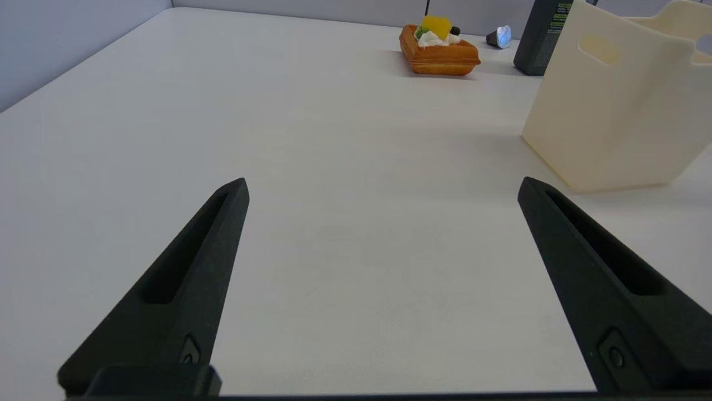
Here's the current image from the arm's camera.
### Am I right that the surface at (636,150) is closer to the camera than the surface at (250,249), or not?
Nope

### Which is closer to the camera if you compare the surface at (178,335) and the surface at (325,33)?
surface at (178,335)

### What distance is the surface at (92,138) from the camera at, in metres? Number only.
0.286

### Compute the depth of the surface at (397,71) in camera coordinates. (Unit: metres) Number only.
0.441

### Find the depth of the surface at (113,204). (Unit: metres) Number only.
0.234

